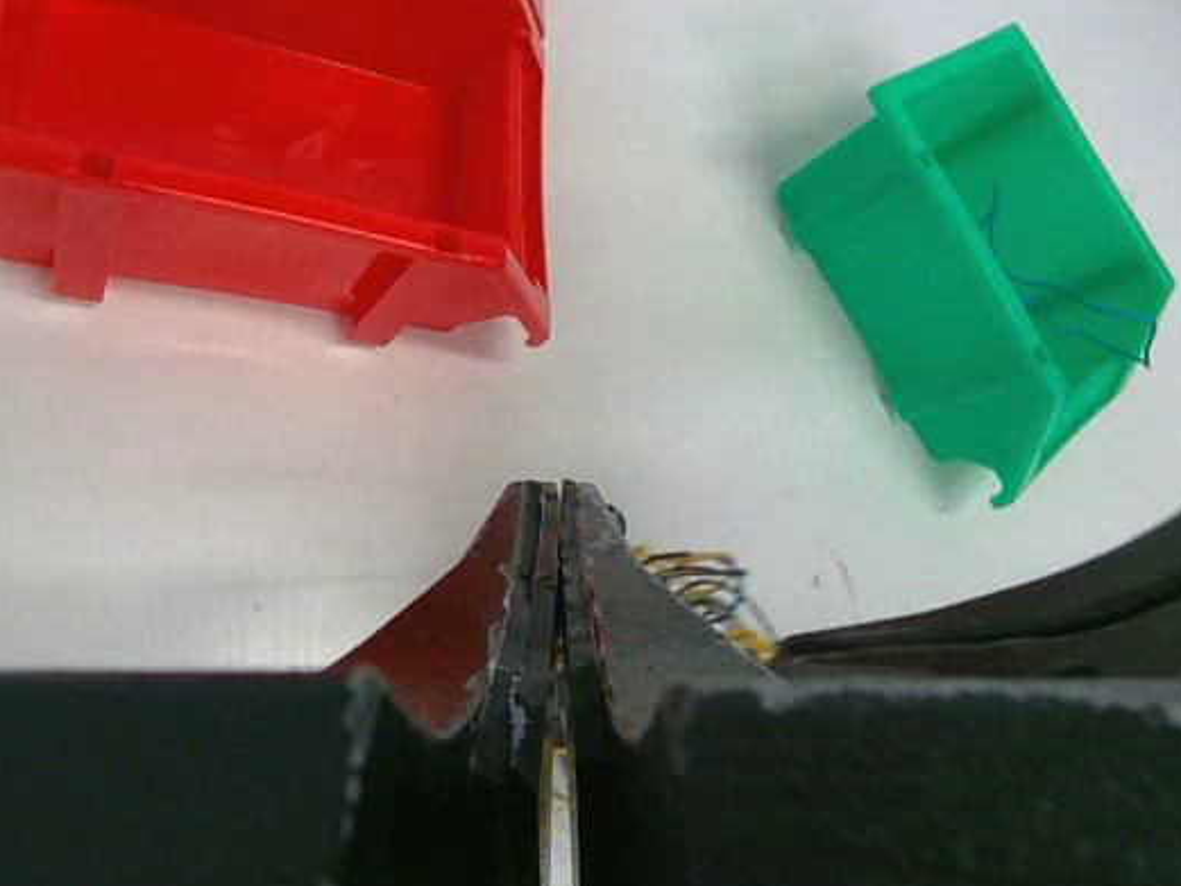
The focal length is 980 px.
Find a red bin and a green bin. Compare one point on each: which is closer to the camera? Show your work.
Red bin: at (241, 91), depth: about 34.1 cm
Green bin: at (969, 229), depth: about 38.4 cm
Comparison: 34.1 < 38.4
Answer: red bin
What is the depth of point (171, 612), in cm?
28.5
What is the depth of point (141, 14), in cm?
33.0
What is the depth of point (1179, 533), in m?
0.18
